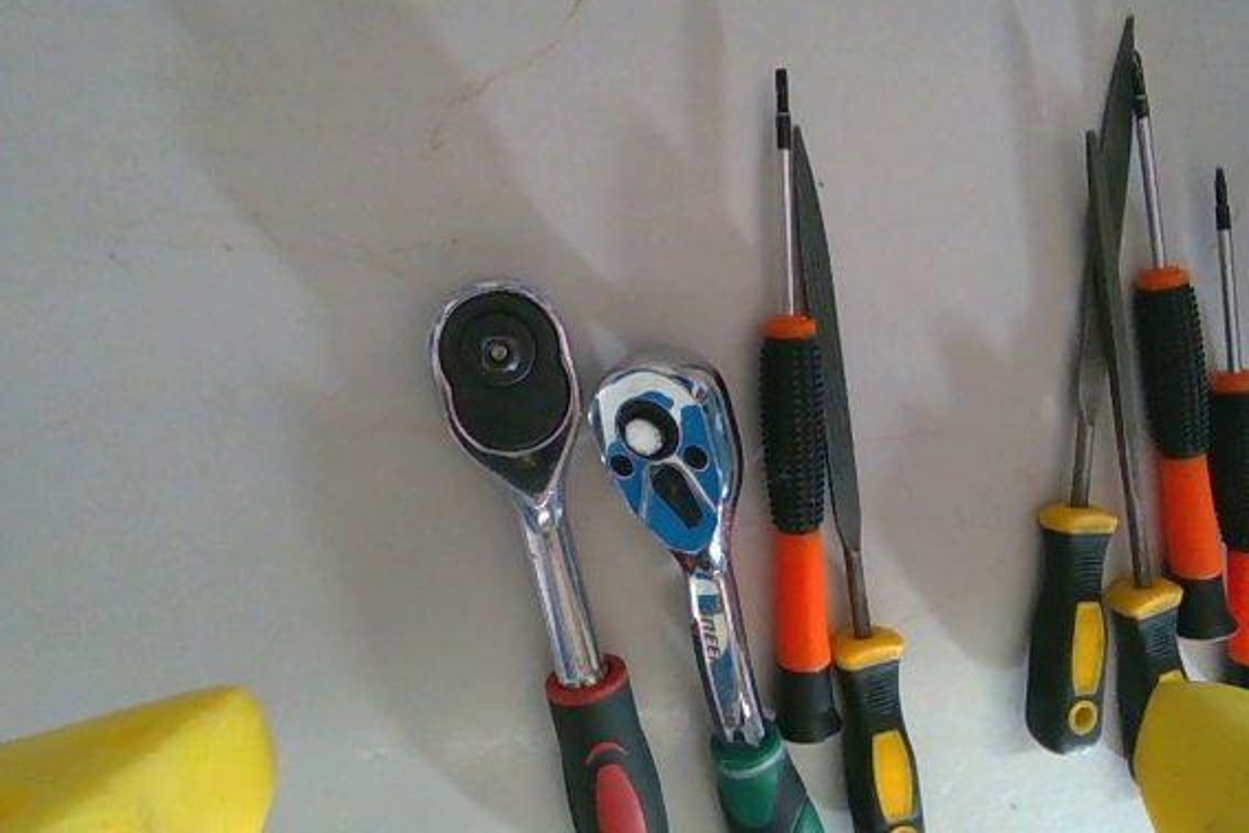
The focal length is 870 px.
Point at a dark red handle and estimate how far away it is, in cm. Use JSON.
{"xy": [606, 761], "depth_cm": 17.7}
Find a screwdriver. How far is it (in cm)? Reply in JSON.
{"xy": [1243, 463], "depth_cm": 21.4}
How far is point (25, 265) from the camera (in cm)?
15.4
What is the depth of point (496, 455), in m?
0.165
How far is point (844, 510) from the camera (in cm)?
19.8
